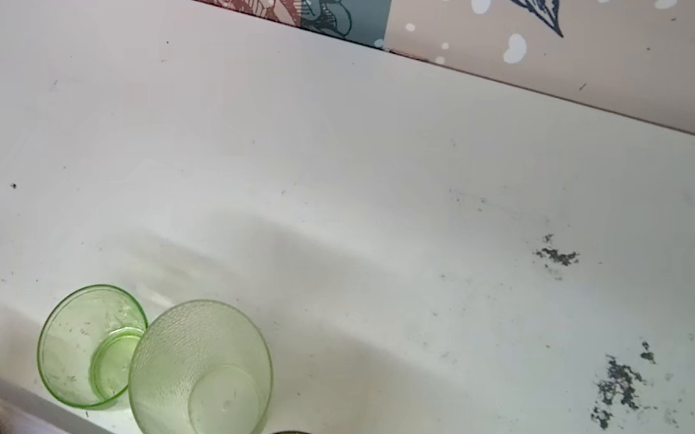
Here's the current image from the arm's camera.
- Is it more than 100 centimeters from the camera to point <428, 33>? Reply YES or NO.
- NO
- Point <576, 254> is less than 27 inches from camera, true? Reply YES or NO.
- YES
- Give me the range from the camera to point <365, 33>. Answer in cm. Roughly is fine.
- around 53 centimeters
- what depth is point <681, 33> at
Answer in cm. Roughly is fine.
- around 46 centimeters
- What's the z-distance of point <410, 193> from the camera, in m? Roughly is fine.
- around 0.46 meters
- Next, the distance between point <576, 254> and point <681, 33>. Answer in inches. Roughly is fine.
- around 7 inches
